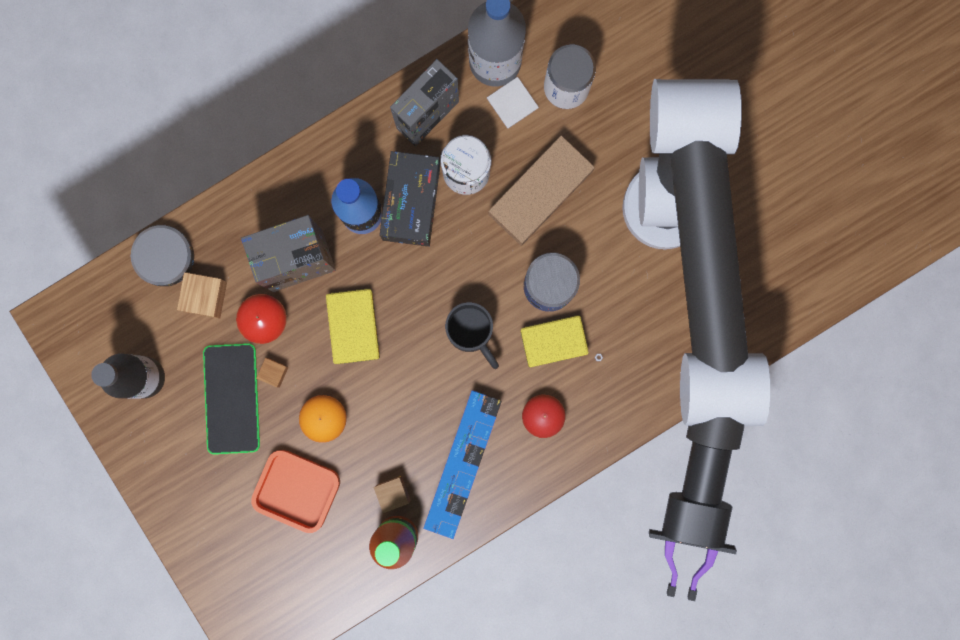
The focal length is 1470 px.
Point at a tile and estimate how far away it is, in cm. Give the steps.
Location: (512, 102)
Opposite edges: (502, 87), (522, 118)
Apparent size = √((522 − 502)² + (118 − 87)²) = 37 px
Real size ≈ 5.3 cm
Distance = focal length × real size ÷ apparent size = 1470 × 5.3 ÷ 37 = 210.6 cm
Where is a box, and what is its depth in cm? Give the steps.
Location: (288, 254)
Opposite edges: (250, 266), (325, 241)
Apparent size = √((325 − 250)² + (266 − 241)²) = 79 px
Real size ≈ 10.6 cm
Distance = focal length × real size ÷ apparent size = 1470 × 10.6 ÷ 79 = 197.2 cm
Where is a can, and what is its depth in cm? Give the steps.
Location: (162, 256)
Opposite edges: (131, 256), (193, 256)
Apparent size = 193 − 131 = 62 px
Real size ≈ 8.7 cm
Distance = focal length × real size ÷ apparent size = 1470 × 8.7 ÷ 62 = 206.3 cm
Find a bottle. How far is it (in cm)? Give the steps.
Location: (129, 376)
Opposite edges: (128, 354), (128, 398)
Apparent size = 398 − 354 = 44 px
Real size ≈ 5.8 cm
Distance = focal length × real size ÷ apparent size = 1470 × 5.8 ÷ 44 = 193.8 cm
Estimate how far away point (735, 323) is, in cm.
183.5
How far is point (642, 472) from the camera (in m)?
2.73
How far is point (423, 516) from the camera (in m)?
2.09
